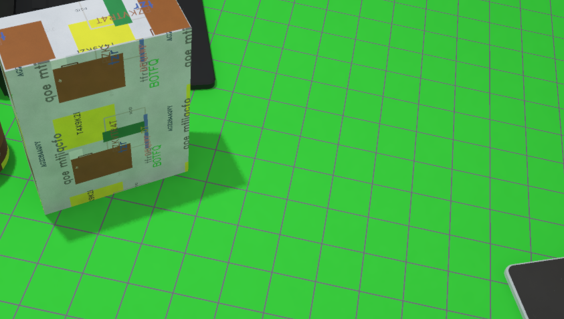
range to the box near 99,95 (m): 0.601
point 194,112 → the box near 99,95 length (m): 0.209
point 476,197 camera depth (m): 0.780
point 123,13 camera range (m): 0.586
